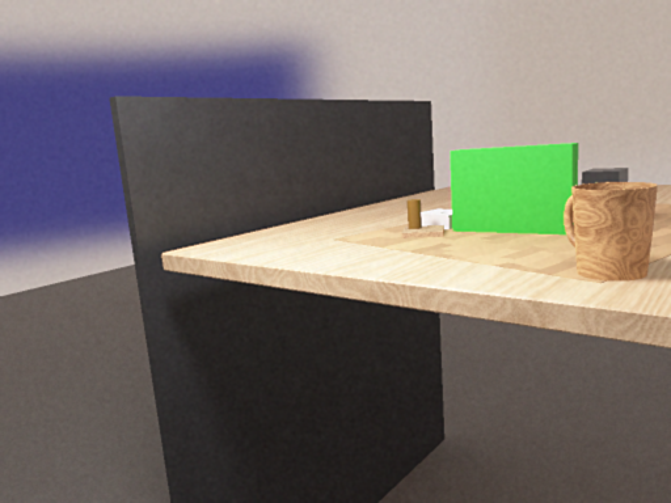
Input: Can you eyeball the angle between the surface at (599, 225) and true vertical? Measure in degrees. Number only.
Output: 4
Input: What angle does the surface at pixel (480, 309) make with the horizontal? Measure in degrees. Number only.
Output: 89
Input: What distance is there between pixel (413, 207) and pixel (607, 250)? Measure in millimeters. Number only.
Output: 371
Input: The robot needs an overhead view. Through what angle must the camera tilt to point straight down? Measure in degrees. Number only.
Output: 79
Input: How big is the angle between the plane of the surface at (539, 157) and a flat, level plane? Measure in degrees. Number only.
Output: 90
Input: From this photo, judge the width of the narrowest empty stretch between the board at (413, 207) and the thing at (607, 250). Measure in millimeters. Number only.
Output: 234
